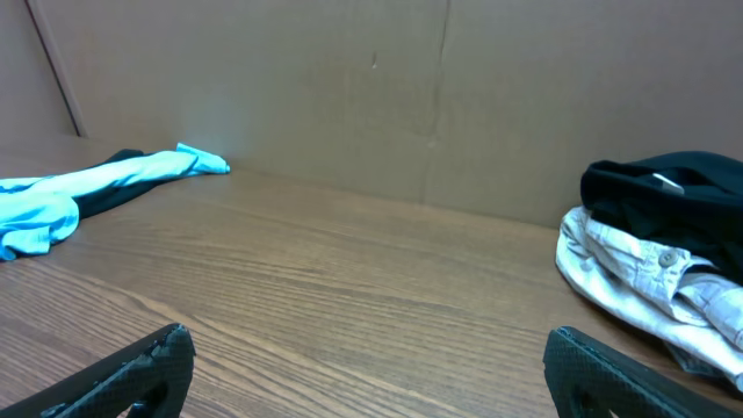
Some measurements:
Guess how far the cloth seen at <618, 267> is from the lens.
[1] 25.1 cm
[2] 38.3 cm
2
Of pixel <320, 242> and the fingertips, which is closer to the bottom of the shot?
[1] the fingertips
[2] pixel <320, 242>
1
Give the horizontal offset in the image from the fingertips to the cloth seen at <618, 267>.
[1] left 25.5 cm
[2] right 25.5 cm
2
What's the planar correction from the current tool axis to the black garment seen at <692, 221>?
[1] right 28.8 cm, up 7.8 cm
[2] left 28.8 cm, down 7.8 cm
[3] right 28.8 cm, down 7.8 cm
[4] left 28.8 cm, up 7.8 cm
3
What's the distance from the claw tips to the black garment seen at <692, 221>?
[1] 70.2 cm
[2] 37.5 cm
2
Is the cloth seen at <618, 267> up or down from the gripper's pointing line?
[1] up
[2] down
2
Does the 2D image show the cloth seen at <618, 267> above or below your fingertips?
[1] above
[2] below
1
